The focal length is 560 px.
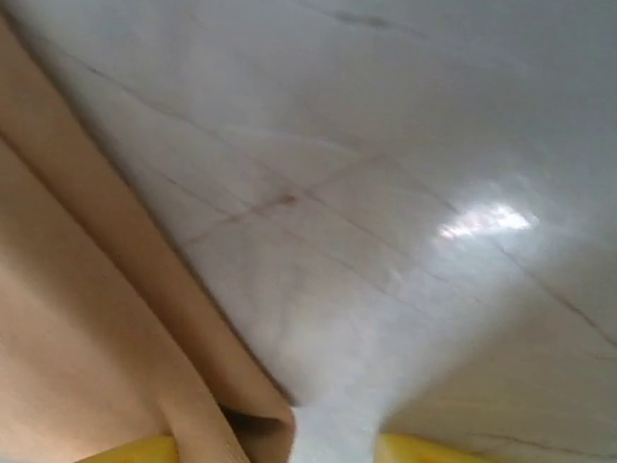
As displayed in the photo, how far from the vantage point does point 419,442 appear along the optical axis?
0.276 ft

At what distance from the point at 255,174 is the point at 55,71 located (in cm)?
2.9

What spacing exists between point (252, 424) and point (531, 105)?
0.07m

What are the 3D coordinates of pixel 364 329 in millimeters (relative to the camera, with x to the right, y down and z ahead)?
(7, 13, 75)

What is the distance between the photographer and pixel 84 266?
78 mm

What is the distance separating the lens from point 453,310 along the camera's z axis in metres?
0.07

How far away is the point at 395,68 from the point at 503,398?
0.04 metres

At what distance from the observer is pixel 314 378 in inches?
3.44

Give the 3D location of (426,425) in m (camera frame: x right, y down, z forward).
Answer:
(0.018, 0.029, 0.083)

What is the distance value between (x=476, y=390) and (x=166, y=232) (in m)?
0.05

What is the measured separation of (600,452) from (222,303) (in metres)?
0.05

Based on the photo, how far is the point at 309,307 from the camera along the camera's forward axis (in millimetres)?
77

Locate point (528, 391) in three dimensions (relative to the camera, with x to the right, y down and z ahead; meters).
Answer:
(0.027, 0.020, 0.070)

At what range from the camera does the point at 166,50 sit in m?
0.06

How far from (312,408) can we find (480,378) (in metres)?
0.03

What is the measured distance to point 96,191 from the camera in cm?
7.5

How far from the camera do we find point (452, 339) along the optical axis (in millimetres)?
70

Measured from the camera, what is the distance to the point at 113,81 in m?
0.07

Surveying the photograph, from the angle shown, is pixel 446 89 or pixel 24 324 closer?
pixel 446 89

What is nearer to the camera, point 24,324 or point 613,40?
point 613,40
